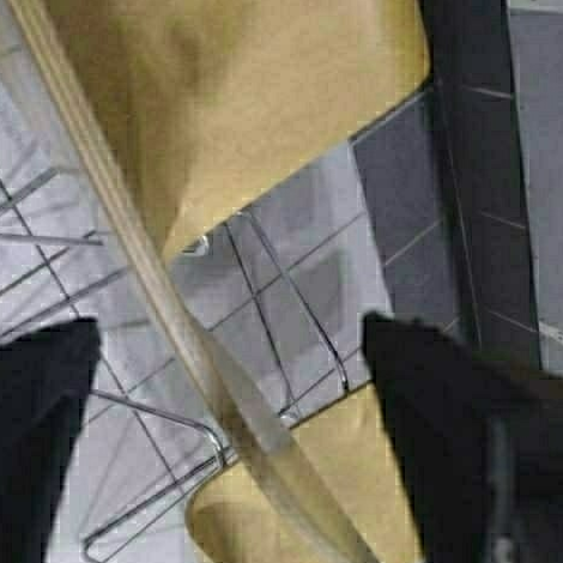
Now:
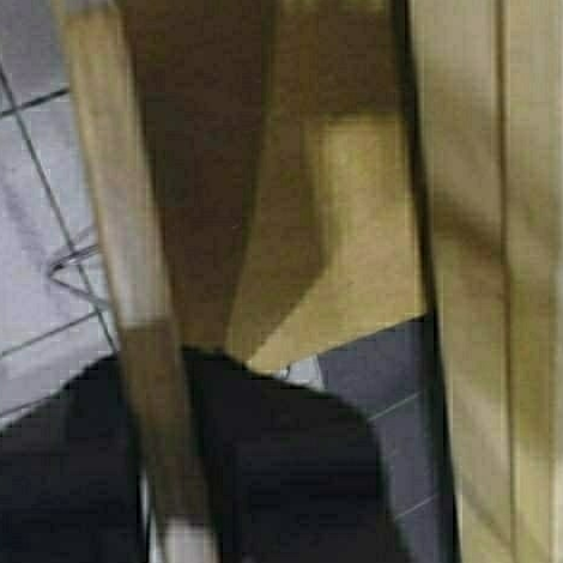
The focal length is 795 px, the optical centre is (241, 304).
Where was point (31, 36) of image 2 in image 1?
out of view
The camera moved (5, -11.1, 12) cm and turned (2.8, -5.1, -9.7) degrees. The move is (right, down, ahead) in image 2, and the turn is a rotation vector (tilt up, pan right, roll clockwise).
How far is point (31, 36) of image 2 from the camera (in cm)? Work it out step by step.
In image 1: out of view, so can't triangulate
Estimated depth ~ 79.4 cm
